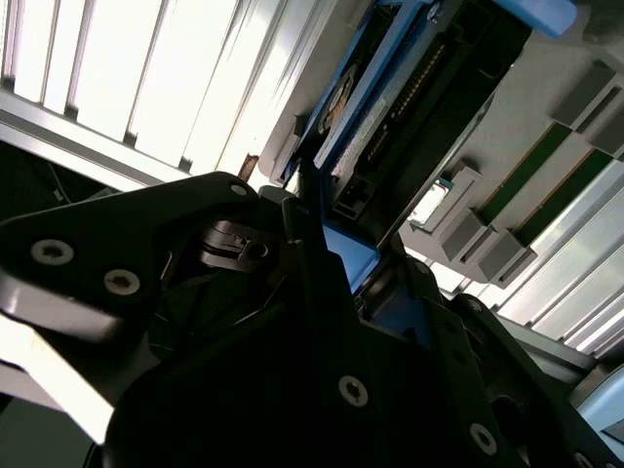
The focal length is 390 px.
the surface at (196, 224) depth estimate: 9.3 cm
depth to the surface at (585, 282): 31.5 cm
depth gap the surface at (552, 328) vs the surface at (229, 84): 9.8 cm
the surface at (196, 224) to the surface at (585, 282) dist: 34.0 cm
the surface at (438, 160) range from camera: 11.9 cm
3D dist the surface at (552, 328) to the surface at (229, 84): 33.6 cm
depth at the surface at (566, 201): 26.0 cm
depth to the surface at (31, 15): 22.4 cm
